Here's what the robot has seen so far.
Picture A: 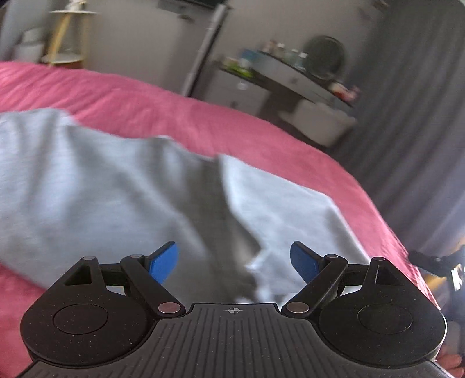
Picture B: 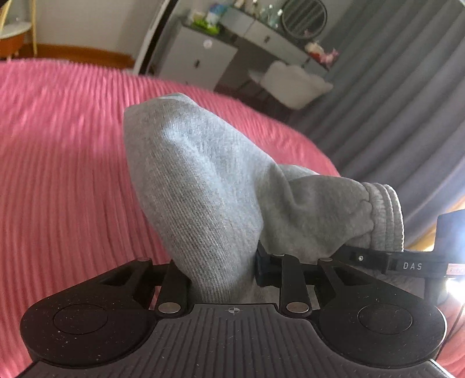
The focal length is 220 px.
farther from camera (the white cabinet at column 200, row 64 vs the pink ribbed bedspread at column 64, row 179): white cabinet
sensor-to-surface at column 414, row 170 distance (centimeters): 101
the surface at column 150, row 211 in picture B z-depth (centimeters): 9
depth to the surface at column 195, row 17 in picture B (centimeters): 118
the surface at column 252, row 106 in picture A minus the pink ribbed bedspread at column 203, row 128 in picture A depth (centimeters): 107
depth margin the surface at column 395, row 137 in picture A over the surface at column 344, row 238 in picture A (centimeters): 92
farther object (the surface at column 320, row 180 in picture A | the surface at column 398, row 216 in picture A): surface at column 398, row 216 in picture A
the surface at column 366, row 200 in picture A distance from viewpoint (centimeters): 70
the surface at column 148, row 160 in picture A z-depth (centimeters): 28
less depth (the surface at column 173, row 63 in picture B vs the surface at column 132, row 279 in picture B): surface at column 132, row 279 in picture B
